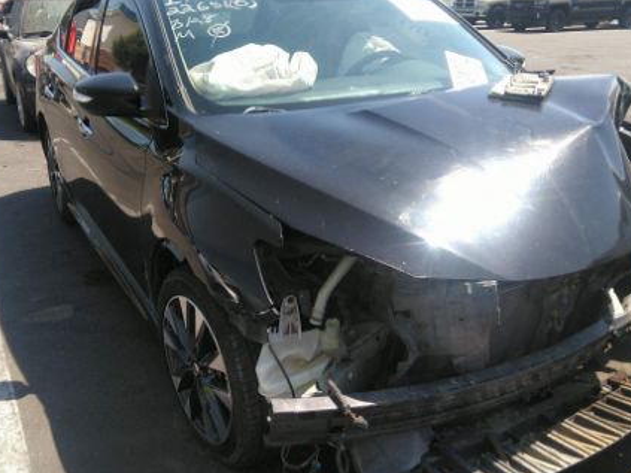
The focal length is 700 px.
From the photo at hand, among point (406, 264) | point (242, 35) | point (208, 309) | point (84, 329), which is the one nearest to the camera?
point (406, 264)

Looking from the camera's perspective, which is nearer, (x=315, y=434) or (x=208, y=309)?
(x=315, y=434)

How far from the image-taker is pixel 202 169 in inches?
105

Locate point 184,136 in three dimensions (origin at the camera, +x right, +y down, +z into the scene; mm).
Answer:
(-534, -404, 2834)

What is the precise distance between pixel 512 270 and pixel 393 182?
1.63ft

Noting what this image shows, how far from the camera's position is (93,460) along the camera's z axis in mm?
2929

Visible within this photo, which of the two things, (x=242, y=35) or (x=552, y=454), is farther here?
(x=242, y=35)

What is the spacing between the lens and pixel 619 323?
9.00 ft

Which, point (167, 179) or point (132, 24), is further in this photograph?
point (132, 24)

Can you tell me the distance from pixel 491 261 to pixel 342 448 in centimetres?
80

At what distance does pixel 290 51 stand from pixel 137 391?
6.00ft

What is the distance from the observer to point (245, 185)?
249 centimetres

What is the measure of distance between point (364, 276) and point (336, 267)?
0.13m

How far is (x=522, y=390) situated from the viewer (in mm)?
2426

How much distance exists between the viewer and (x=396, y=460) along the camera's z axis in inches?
92.8

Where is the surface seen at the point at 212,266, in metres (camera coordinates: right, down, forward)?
(-0.37, 0.11, 2.48)

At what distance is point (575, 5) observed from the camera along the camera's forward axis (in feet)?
90.7

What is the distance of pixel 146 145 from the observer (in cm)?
310

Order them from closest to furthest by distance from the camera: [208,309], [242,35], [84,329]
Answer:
1. [208,309]
2. [242,35]
3. [84,329]

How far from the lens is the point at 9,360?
12.3ft

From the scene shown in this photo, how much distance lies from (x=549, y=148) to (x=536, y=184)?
26cm

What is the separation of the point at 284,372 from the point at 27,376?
1.87 metres

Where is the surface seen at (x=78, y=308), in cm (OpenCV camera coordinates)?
(-151, 46, 436)
